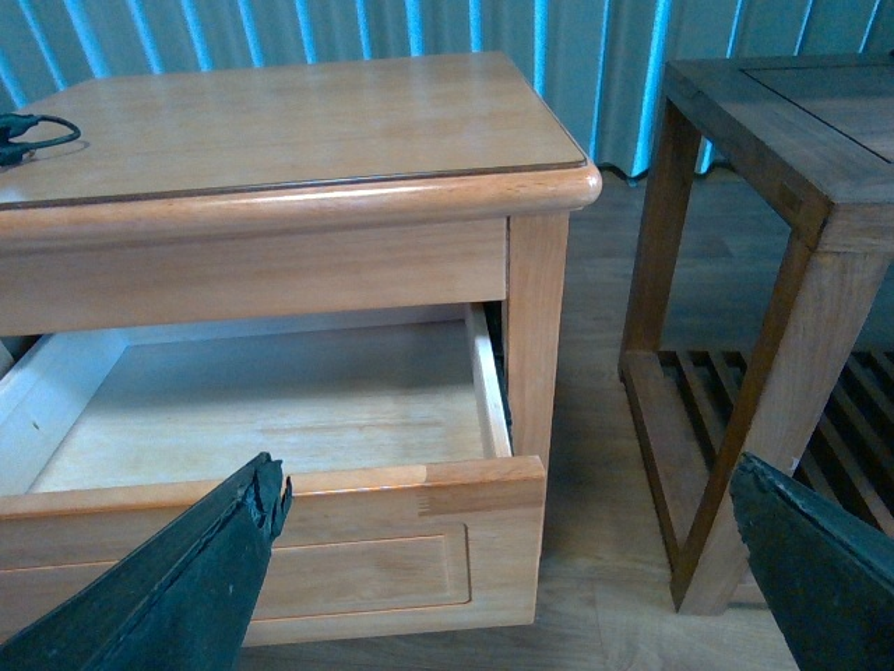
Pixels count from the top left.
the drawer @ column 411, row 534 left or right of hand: left
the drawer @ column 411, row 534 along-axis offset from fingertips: 12.3 centimetres
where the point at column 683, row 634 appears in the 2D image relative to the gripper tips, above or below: below
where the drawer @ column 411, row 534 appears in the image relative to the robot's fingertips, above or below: below
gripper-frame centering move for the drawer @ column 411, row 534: 2.7 centimetres to the left, 16.0 centimetres down
